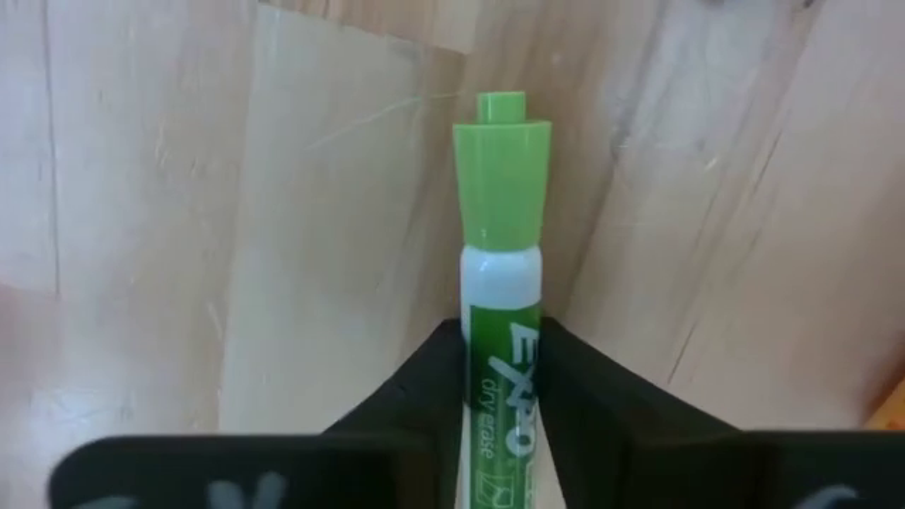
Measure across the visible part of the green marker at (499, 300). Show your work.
Physical size ≈ 1.5 cm
Opposite edges: (461, 300), (539, 300)
Apparent size = 539 - 461 = 78 px
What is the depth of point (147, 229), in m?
0.10
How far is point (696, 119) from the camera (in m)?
0.09
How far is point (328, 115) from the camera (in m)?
0.09
